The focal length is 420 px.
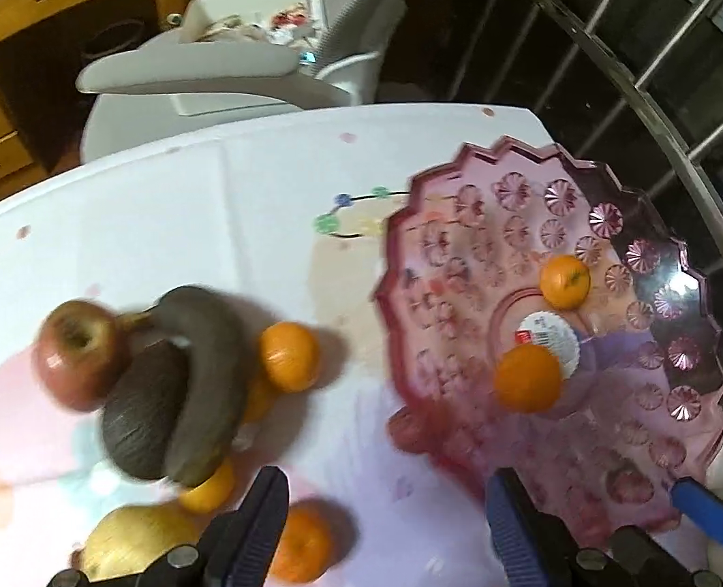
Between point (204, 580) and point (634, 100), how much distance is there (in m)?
0.573

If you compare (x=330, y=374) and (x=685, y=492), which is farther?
(x=330, y=374)

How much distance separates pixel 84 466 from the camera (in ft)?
0.688

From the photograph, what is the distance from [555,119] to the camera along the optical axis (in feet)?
1.812

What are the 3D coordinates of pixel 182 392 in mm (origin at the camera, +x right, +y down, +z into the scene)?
(-90, 47, 194)

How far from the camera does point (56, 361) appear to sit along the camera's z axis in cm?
18.5

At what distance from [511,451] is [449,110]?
12.49 inches

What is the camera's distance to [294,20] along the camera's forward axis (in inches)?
25.60

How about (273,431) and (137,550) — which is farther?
(273,431)

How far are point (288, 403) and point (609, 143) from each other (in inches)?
19.88

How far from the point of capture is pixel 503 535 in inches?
3.47

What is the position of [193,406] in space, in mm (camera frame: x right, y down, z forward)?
(-80, 51, 182)

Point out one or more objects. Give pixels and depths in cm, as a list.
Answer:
- red apple (78,353): 19.1 cm

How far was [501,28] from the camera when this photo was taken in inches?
23.79

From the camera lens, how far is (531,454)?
225 millimetres

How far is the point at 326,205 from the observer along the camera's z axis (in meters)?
0.311

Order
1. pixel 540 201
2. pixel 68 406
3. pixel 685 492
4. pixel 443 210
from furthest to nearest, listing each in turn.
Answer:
pixel 540 201 > pixel 443 210 > pixel 68 406 > pixel 685 492

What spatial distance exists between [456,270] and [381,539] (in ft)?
0.578
